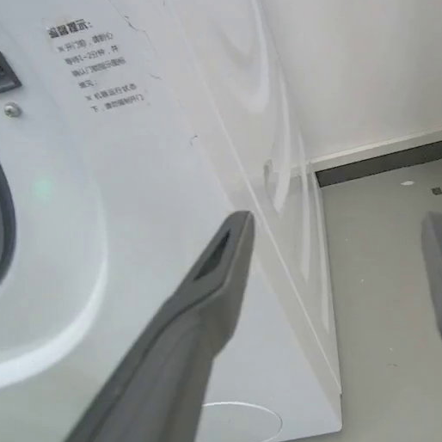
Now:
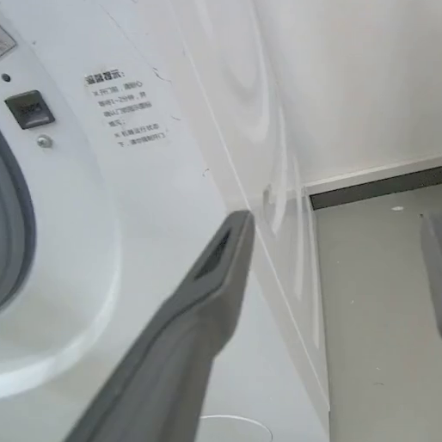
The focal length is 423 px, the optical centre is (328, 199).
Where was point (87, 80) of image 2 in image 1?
[50, 33]
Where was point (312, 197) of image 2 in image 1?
[318, 173]
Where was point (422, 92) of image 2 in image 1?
[432, 58]
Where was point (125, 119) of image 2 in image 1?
[97, 79]
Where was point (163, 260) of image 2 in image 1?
[153, 240]
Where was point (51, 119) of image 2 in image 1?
[16, 84]
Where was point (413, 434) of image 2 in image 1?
[429, 417]
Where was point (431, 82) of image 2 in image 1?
[441, 47]
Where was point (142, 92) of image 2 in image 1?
[113, 46]
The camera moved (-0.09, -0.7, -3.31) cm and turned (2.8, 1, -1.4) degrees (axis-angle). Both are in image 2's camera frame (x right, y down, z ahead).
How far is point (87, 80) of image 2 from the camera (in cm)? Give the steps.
In image 1: (50, 33)
Lens distortion: too large to triangulate
Depth by eye ≈ 23.7 cm
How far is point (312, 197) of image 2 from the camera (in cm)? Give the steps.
In image 1: (318, 173)
Lens distortion: small
Corrected for the turn = (318, 173) rotated by (-2.8, -1, 1.4) degrees = (311, 193)
Disparity in y = 193 − 197 = -4 px, too small to triangulate
Depth by eye ≈ 92.4 cm
